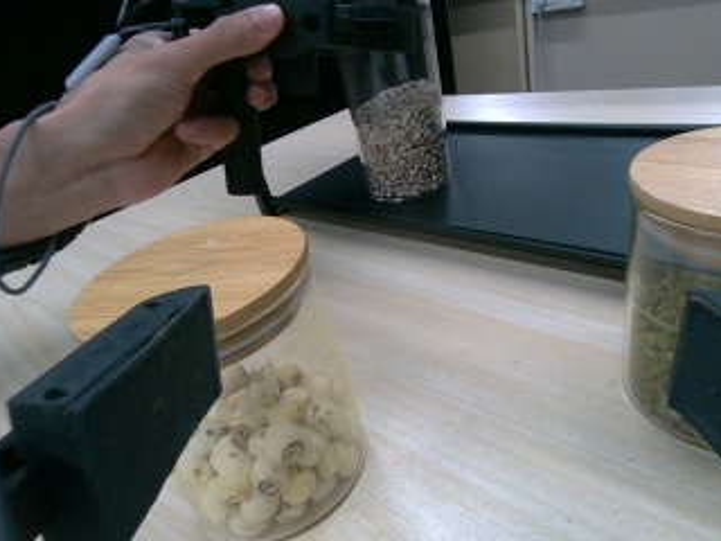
Looking at this photo, what's the depth of pixel (x=91, y=194), in cm? 26
Of pixel (x=296, y=267) and pixel (x=3, y=251), which lies nearer to the camera? pixel (x=296, y=267)
Not the pixel distance, the real one: how far is pixel (x=12, y=204) from pixel (x=424, y=327), in cm? 21
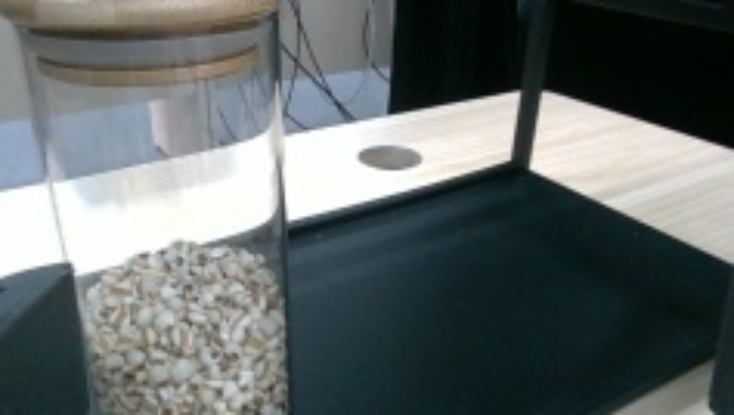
Looking at this photo, what's the depth of pixel (x=732, y=357), in cm? 9
Of pixel (x=515, y=240) and pixel (x=487, y=140), which lies nearer to the camera? pixel (x=515, y=240)
Not the pixel distance, the real one: how far is pixel (x=648, y=305) from pixel (x=732, y=357), in cm? 26
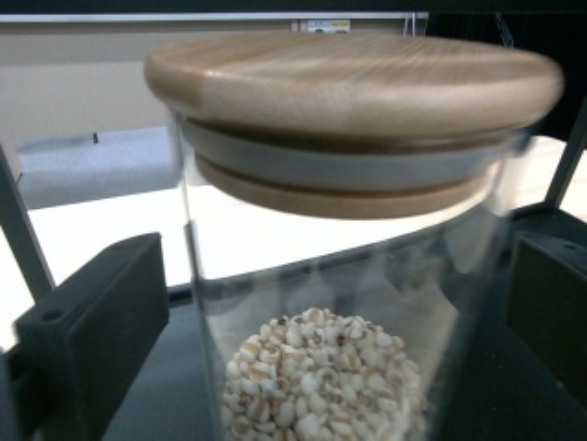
Looking at this photo, what's the depth of pixel (x=96, y=384), in cm? 7
Of pixel (x=164, y=407) and pixel (x=90, y=109), which lies nearer to the camera? pixel (x=164, y=407)
Not the pixel distance, the real one: how far is pixel (x=164, y=407) from pixel (x=72, y=131), in cm? 172
